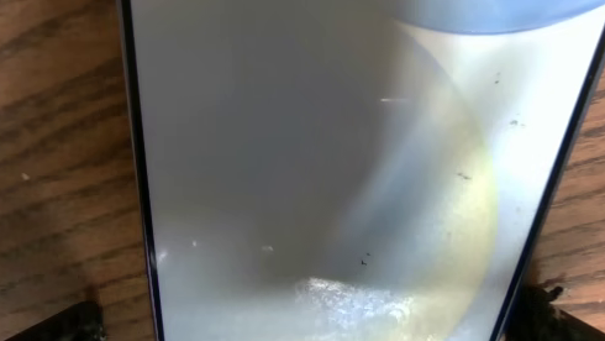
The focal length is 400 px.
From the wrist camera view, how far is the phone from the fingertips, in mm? 57 mm
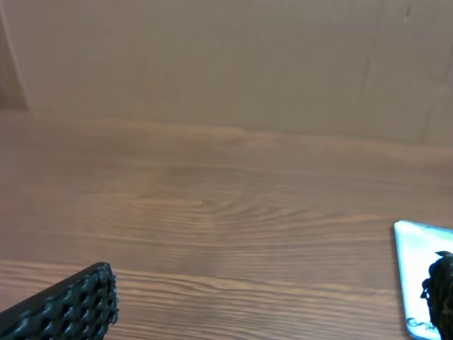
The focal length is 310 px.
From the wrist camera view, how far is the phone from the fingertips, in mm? 325 mm
